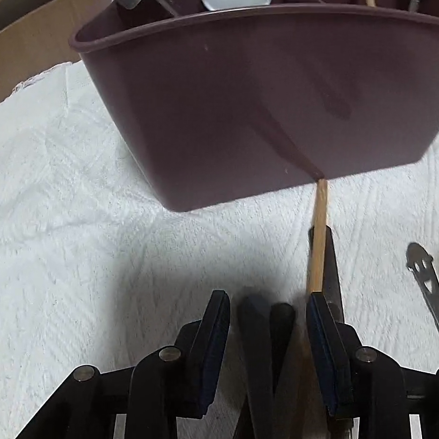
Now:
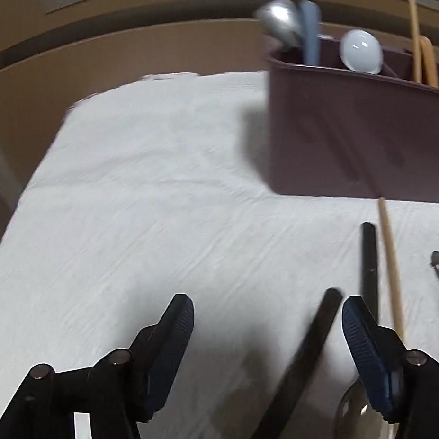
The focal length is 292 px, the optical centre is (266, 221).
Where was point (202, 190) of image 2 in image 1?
[85, 231]
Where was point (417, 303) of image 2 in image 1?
[394, 331]
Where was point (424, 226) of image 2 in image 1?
[392, 206]
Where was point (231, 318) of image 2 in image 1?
hidden
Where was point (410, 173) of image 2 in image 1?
[363, 144]
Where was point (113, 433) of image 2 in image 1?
on the gripper
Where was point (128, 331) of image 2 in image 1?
hidden
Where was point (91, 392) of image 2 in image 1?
on the gripper
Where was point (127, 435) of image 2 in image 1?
on the gripper
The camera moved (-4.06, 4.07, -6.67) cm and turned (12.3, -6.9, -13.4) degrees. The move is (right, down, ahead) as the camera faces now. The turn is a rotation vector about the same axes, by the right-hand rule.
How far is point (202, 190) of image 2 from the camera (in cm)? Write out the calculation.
In image 1: (85, 231)
Lens distortion: too large to triangulate
Depth ~ 22.5 cm
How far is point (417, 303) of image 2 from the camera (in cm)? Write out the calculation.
In image 1: (394, 331)
Lens distortion: too large to triangulate
Depth ~ 17.3 cm
